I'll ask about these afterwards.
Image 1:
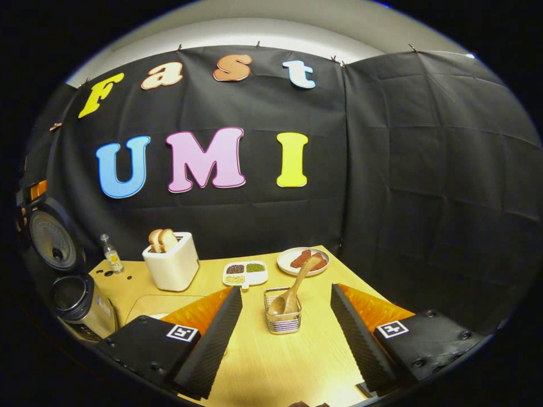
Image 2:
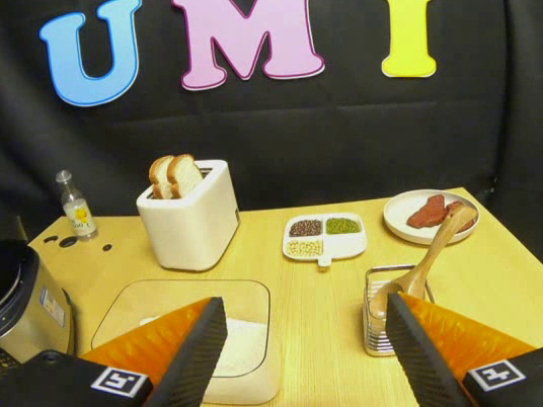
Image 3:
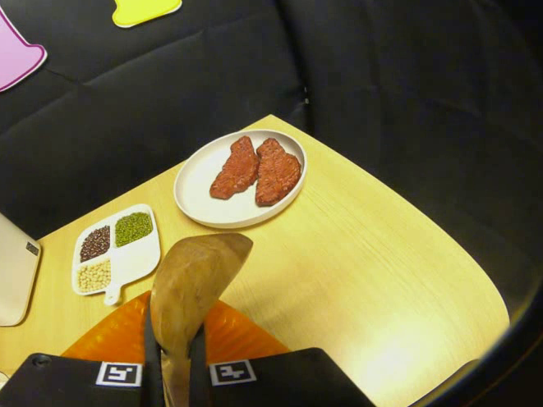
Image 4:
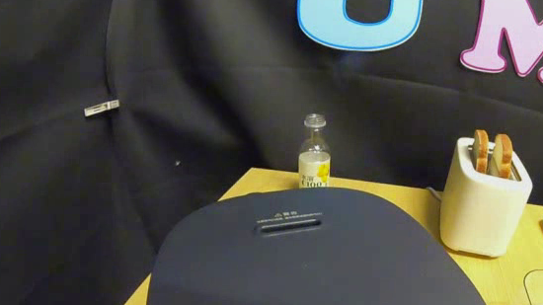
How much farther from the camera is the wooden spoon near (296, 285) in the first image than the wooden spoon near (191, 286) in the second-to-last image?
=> 0.272 meters.
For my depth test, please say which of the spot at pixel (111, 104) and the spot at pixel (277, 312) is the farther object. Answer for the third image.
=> The spot at pixel (111, 104).
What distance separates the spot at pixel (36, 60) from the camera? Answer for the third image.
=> 0.282 meters.
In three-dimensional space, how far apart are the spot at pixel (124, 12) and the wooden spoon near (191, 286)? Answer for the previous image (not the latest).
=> 0.594 meters.
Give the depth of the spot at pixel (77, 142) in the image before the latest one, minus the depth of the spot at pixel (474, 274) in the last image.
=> 0.064 meters.
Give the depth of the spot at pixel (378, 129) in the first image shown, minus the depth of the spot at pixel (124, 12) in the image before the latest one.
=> 0.503 meters.
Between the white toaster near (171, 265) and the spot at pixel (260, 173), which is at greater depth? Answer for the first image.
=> The spot at pixel (260, 173).
